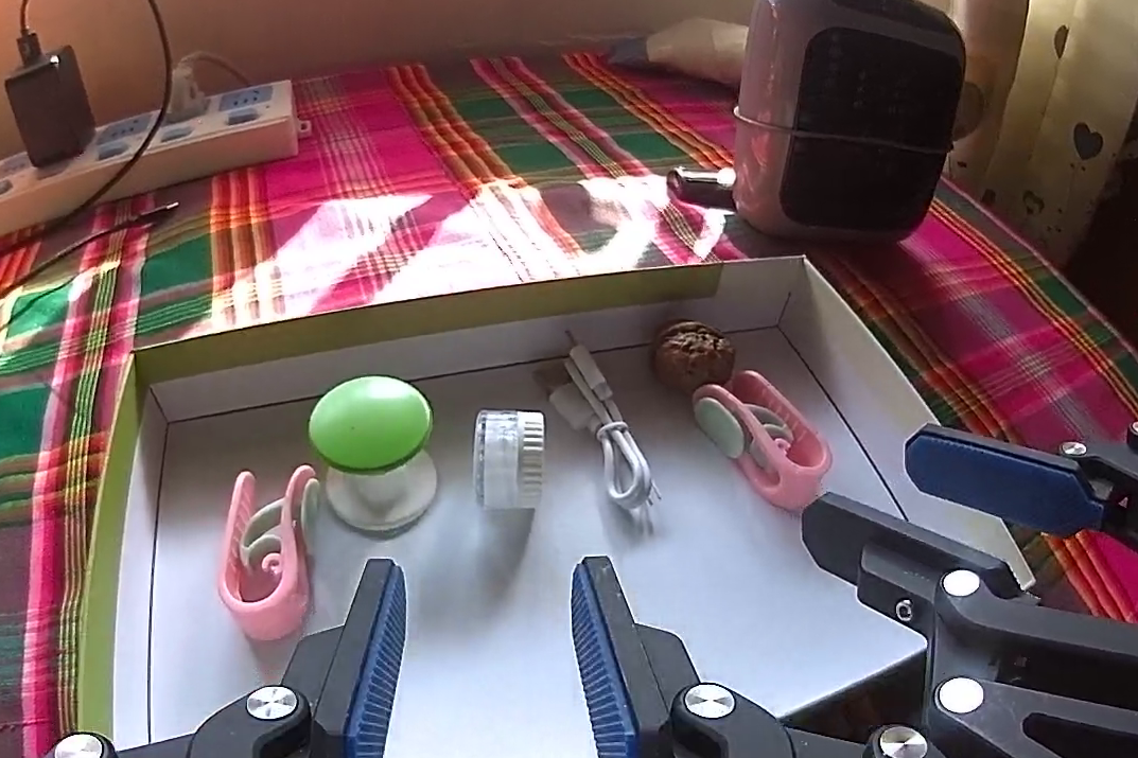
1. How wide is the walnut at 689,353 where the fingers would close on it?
3 cm
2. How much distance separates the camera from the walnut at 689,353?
20 cm
